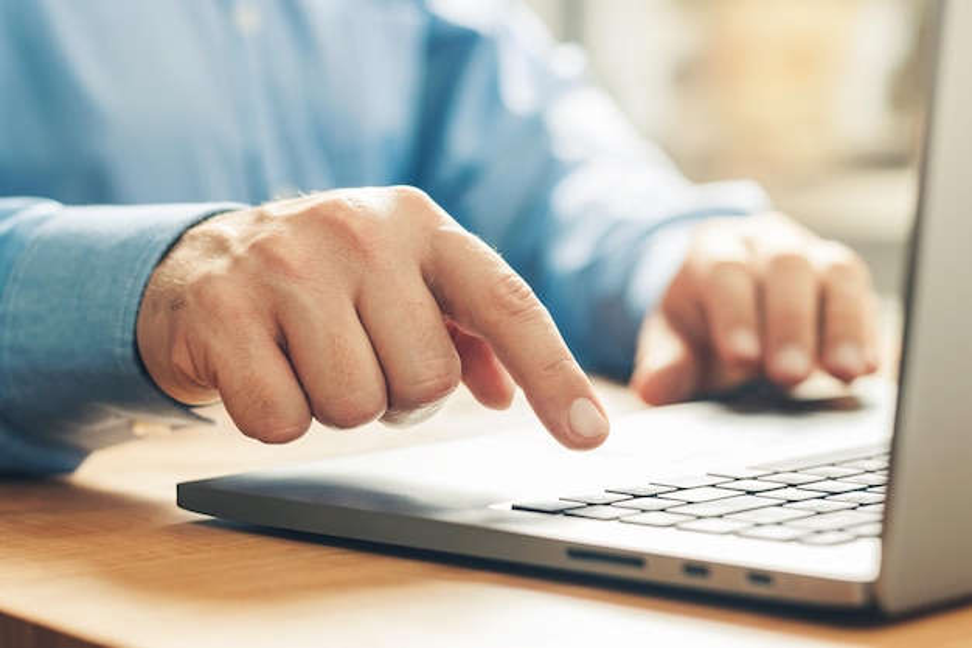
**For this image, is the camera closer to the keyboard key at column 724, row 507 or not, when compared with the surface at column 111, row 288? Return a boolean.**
True

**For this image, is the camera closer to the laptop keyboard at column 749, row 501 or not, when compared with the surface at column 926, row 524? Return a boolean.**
False

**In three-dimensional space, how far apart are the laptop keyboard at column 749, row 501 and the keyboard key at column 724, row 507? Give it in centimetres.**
1.3 centimetres.

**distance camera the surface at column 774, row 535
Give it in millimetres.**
613 millimetres.

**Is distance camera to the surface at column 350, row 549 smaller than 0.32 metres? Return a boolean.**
False

